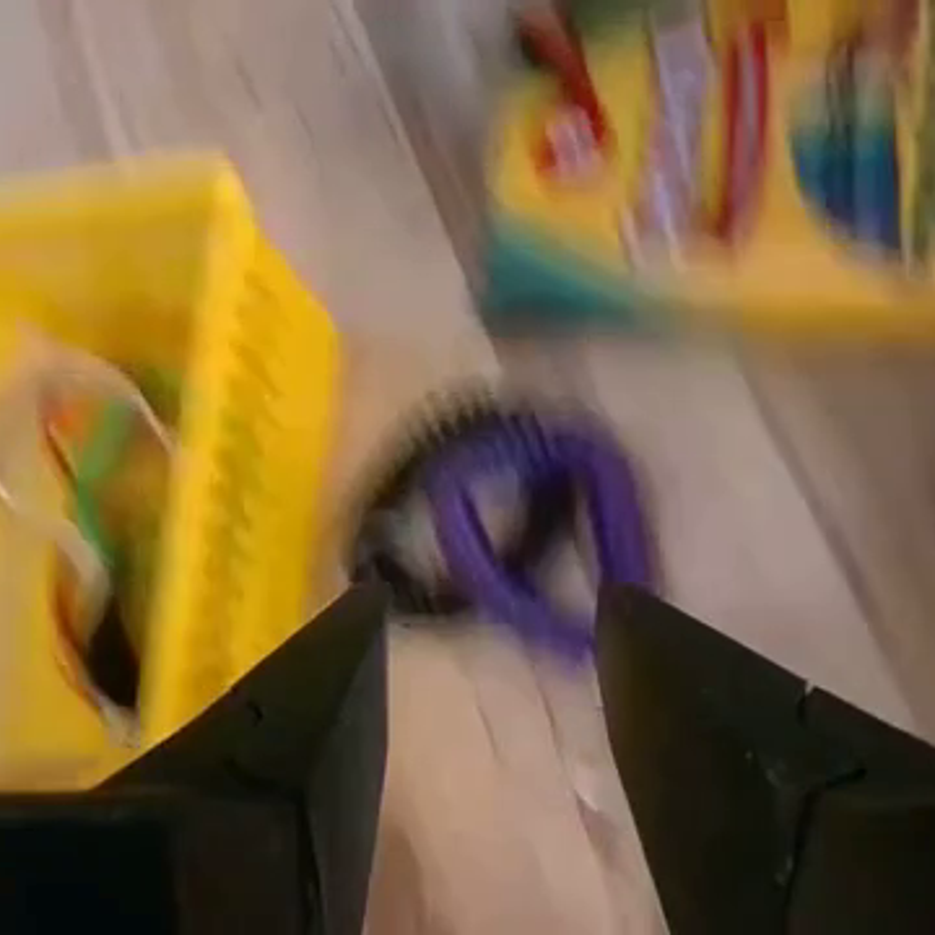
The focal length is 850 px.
- how far till the fingertips are even with the yellow basket at (24, 520)
(in cm) Use a full sentence.
- Along where the gripper points, the separation between its tips and the yellow basket at (24, 520) is 11.3 cm.
- Would the gripper have to move left or right to meet the yellow basket at (24, 520)? Use a full sentence.
- For alignment with the yellow basket at (24, 520), the direction of travel is left.
